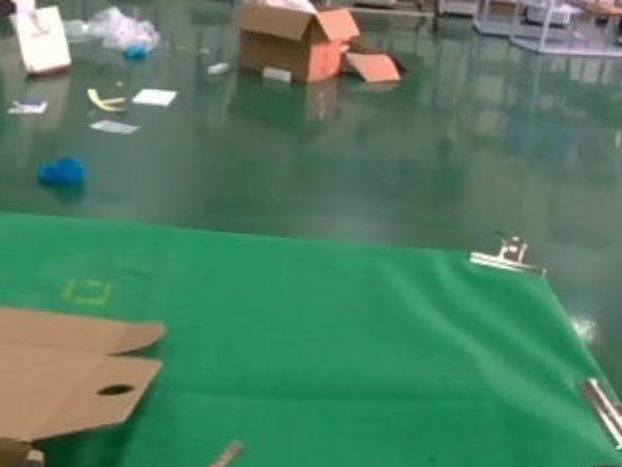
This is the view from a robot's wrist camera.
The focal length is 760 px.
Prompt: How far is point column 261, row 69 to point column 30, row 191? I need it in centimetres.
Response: 198.8 centimetres or so.

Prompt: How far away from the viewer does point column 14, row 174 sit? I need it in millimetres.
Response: It's 2789 millimetres away.

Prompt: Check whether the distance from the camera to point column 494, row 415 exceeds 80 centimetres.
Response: nope

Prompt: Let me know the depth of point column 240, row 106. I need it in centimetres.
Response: 382.3 centimetres from the camera.

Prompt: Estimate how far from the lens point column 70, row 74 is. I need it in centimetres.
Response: Approximately 402.6 centimetres.

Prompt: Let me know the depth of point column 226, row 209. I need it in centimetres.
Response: Approximately 272.9 centimetres.

